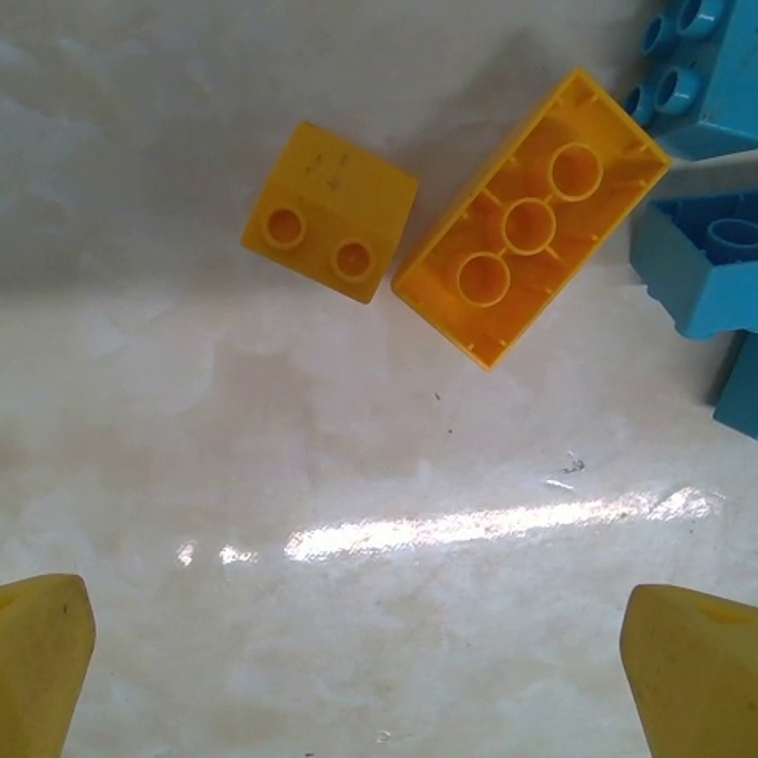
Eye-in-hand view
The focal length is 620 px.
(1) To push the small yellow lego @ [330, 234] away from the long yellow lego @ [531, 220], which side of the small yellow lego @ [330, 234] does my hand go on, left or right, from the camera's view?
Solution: Right.
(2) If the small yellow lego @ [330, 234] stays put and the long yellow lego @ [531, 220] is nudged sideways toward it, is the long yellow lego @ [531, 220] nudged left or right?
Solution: Left.
